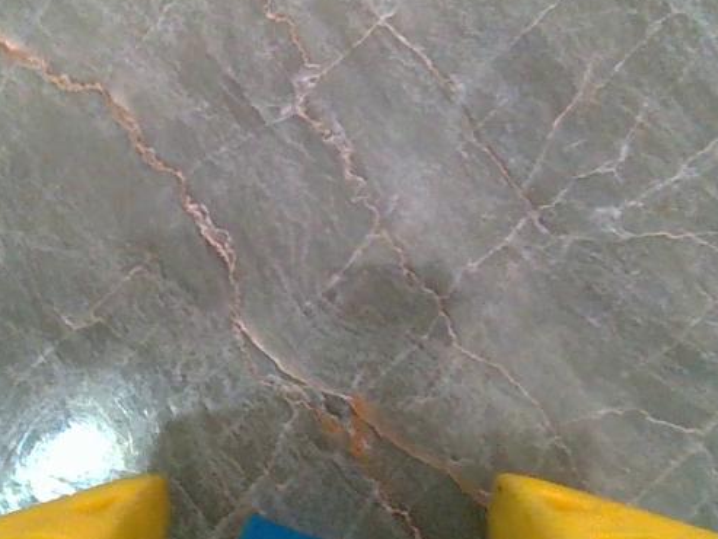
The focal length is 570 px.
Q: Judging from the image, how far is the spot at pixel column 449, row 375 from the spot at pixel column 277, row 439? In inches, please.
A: about 1.2 inches
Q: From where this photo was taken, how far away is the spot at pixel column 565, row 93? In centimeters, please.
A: about 10.2 centimeters
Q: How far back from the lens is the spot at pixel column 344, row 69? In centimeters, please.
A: about 10.3 centimeters
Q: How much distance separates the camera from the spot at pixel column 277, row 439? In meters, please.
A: about 0.097 meters
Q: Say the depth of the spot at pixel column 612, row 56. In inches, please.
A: about 4.0 inches
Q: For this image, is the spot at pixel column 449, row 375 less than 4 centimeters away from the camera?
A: no
